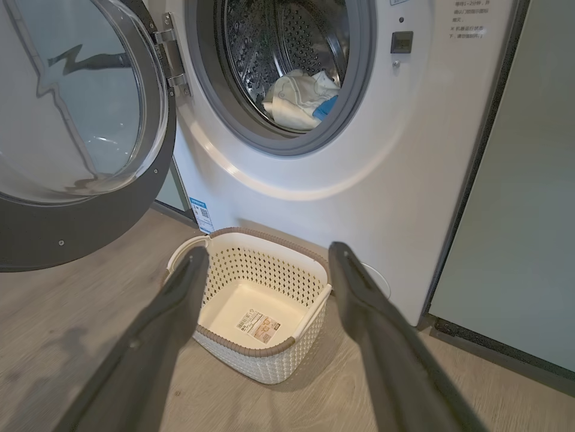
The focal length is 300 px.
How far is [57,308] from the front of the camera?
0.696 metres

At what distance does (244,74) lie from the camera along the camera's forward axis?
24.18 inches

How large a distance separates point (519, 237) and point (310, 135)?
0.307m

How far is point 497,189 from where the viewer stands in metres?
0.346

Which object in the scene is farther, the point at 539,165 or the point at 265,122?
the point at 265,122

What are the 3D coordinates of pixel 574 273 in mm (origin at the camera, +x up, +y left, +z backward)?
(-67, -334, -347)

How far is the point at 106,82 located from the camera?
46.6 cm

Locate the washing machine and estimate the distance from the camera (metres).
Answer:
(414, 149), 0.372 metres

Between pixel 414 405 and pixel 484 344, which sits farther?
pixel 484 344

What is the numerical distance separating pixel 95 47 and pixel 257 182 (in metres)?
0.354

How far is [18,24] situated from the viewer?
0.360 meters

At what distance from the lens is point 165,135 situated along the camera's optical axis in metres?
0.553

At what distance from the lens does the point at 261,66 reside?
0.654m

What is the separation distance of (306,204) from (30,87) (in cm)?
46.8

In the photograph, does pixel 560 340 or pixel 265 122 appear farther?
pixel 265 122

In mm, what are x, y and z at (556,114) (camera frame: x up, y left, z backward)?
(95, -252, -279)

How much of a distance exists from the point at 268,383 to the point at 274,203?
32.3 cm

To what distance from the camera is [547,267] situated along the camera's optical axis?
0.360 m
